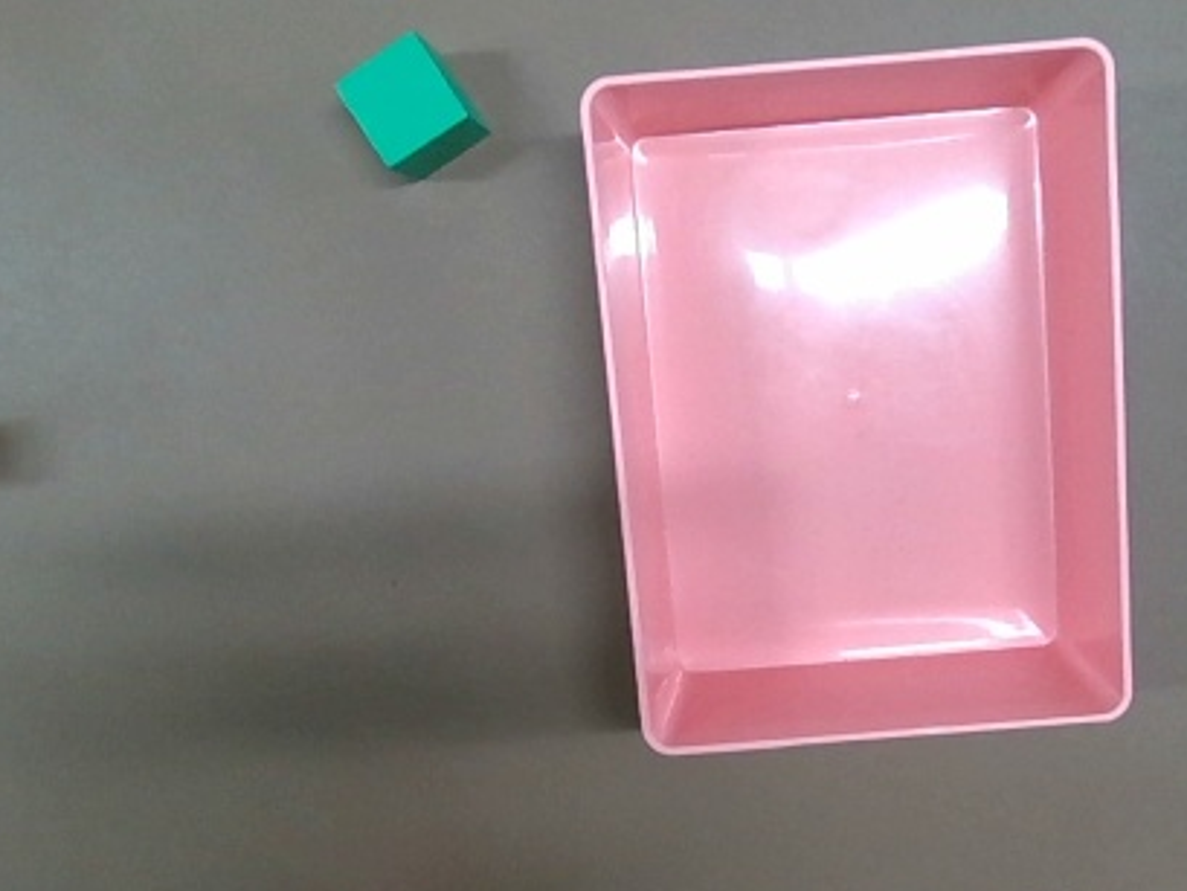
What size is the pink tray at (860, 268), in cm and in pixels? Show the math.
Real size ≈ 32.5 cm
Opposite edges: (845, 61), (898, 732)
Size in pixels = sqrt((898 - 845)^2 + (732 - 61)^2) = 673 px
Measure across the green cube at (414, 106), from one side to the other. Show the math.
Real size ≈ 5.1 cm
Opposite edges: (369, 138), (453, 80)
Size in pixels = sqrt((453 - 369)^2 + (138 - 80)^2) = 102 px
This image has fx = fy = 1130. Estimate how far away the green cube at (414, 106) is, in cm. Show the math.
Depth = focal length * real size / size in pixels = 1130 * 5.1 / 102 = 56.5 cm
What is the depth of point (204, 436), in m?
0.626
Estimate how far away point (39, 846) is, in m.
0.670
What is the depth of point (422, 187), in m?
0.602
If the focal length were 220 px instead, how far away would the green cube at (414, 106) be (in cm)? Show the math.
Depth = focal length * real size / size in pixels = 220 * 5.1 / 102 = 11.0 cm
